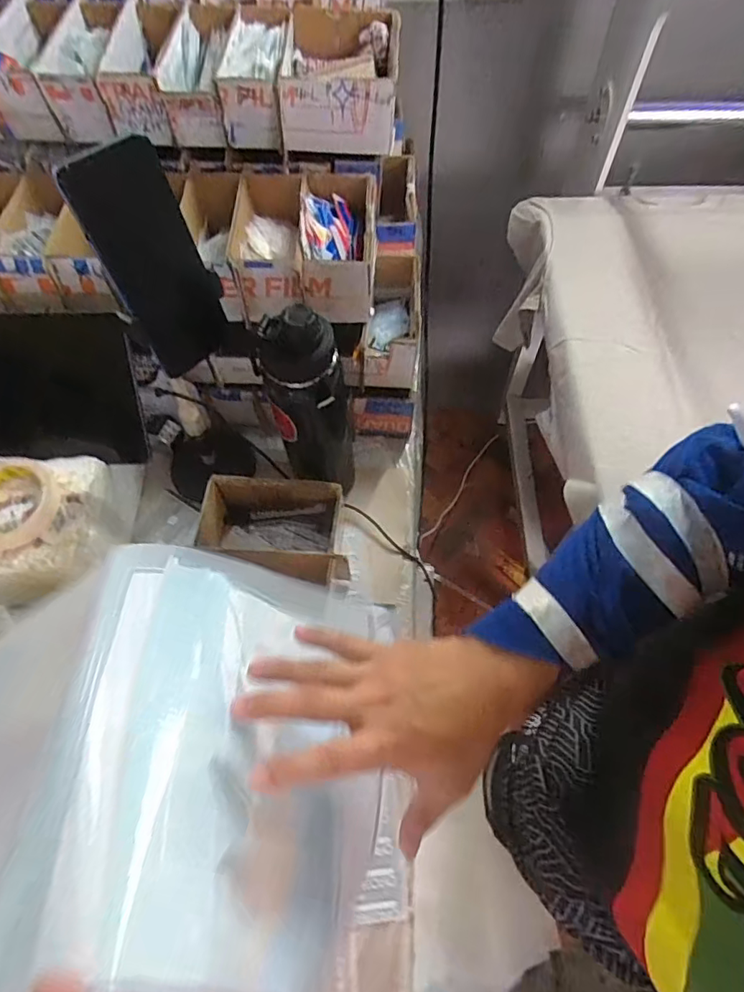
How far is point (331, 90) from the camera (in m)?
0.584
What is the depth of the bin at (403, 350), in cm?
65.0
